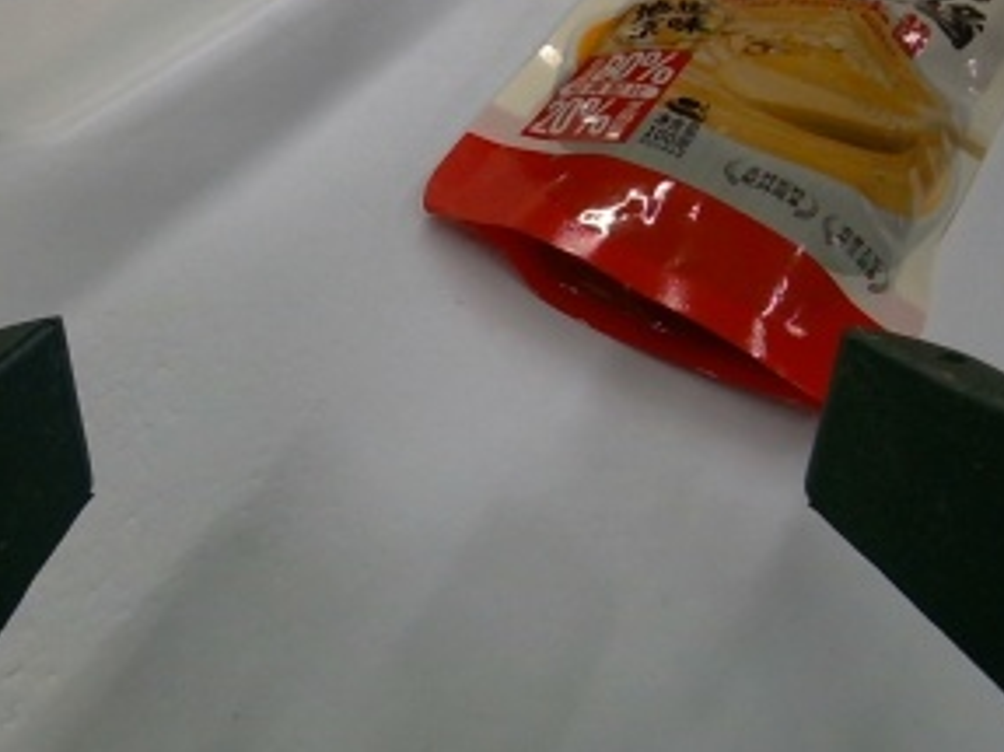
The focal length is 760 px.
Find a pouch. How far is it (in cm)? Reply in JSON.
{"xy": [704, 253], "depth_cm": 12.5}
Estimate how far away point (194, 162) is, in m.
0.16
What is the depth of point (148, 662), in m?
0.11
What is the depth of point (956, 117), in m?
0.15
